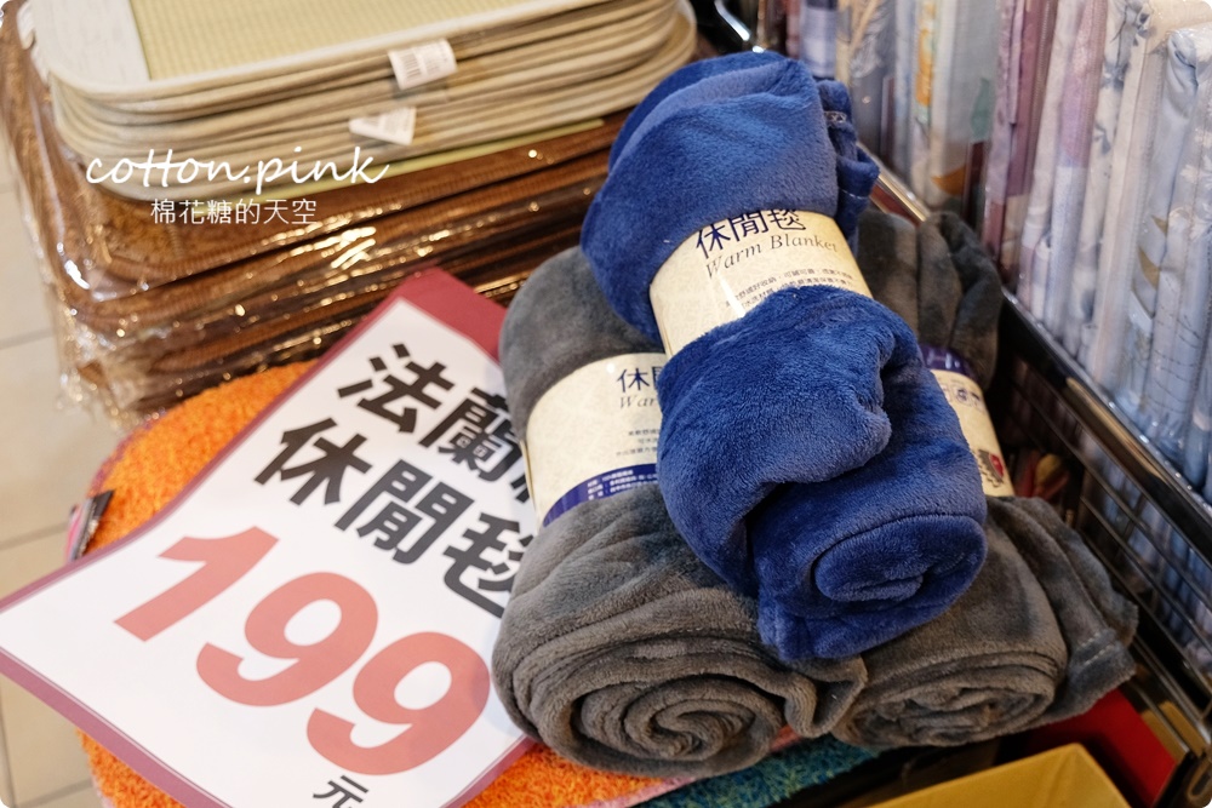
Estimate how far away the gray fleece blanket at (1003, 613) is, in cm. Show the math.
Opposite edges: (956, 215), (932, 746)
True size ≈ 33.7 cm
Size in the image = √((956 - 932)² + (746 - 215)²) = 532 px
Focal length ≈ 1210 px
Distance = focal length × true size / size in the image = 1210 × 33.7 / 532 = 76.6 cm
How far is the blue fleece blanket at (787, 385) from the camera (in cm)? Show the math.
Opposite edges: (679, 68), (875, 646)
True size ≈ 32.8 cm
Size in the image = √((875 - 679)² + (646 - 68)²) = 610 px
Distance = focal length × true size / size in the image = 1210 × 32.8 / 610 = 65.1 cm
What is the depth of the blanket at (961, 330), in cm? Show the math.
Opposite edges: (951, 214), (938, 745)
True size ≈ 33.7 cm
Size in the image = √((951 - 938)² + (745 - 214)²) = 531 px
Distance = focal length × true size / size in the image = 1210 × 33.7 / 531 = 76.8 cm
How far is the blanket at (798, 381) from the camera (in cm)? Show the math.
Opposite edges: (681, 69), (876, 647)
True size ≈ 32.8 cm
Size in the image = √((876 - 681)² + (647 - 69)²) = 610 px
Distance = focal length × true size / size in the image = 1210 × 32.8 / 610 = 65.1 cm
